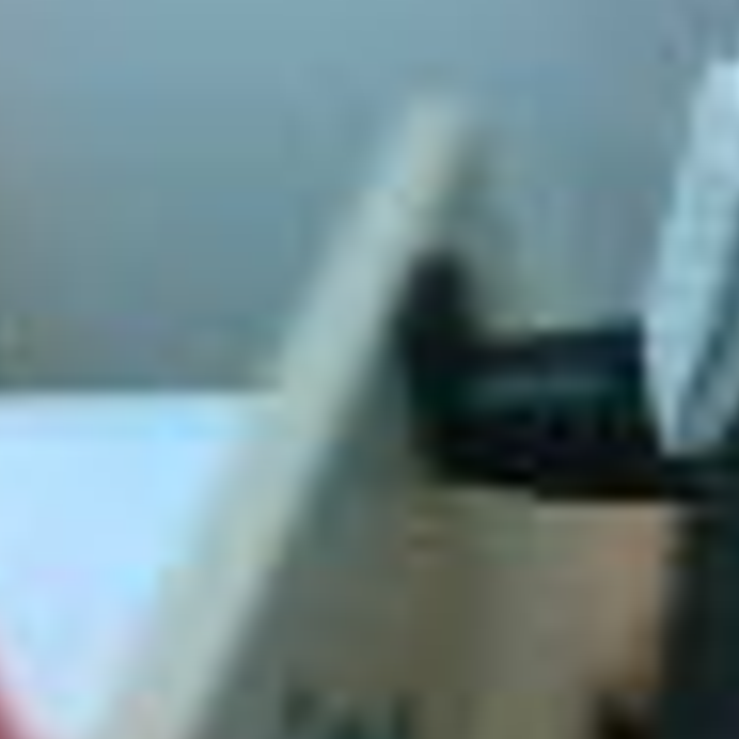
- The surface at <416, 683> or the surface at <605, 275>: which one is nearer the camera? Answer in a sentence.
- Comparing how far the surface at <416, 683> and the surface at <605, 275> are from the camera, the nearer is the surface at <416, 683>.
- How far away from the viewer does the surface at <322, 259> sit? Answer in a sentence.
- Along the camera's viewing axis, the surface at <322, 259> is 50.6 cm out.
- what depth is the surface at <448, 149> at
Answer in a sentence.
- The distance from the camera to the surface at <448, 149> is 34.3 cm.
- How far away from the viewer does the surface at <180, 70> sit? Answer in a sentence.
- The distance between the lens and the surface at <180, 70> is 48.2 cm.
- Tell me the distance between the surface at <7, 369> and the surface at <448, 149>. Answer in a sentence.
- The segment joining the surface at <7, 369> and the surface at <448, 149> has a length of 25.9 cm.
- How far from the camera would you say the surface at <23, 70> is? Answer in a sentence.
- In camera coordinates, the surface at <23, 70> has a depth of 49.3 cm.
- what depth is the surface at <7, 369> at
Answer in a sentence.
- Measured from the camera, the surface at <7, 369> is 55.7 cm away.
